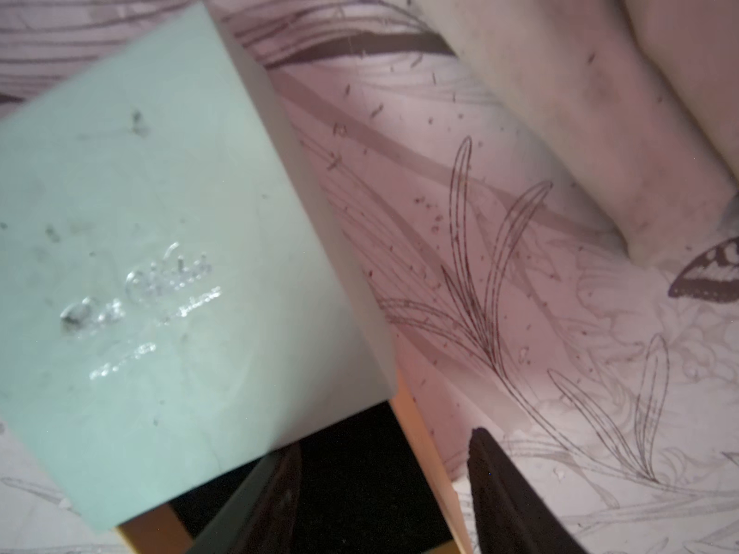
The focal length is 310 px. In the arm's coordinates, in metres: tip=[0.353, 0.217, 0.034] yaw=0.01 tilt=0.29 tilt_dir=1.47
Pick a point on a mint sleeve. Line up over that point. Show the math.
Mint sleeve: pixel (141, 287)
Where the gripper would land: (384, 399)
Error right in the image: about -0.058 m
Error up in the image: about 0.050 m
Image right, in the arm's axes = (cos(yaw), sin(yaw)) = (cos(0.01), sin(0.01)) = (1.000, 0.010)
Image up, in the arm's axes = (-sin(yaw), cos(yaw)) = (-0.010, 1.000)
Move = error right * image right + error up * image up = -0.058 * (1.000, 0.010) + 0.050 * (-0.010, 1.000) = (-0.059, 0.049) m
Goal = tip + move = (0.353, 0.217) + (-0.059, 0.049) = (0.294, 0.266) m
Distance to move = sqrt((-0.059)^2 + 0.049^2) = 0.077 m
Already lined up (within 0.02 m)? 0.077 >= 0.02, so no
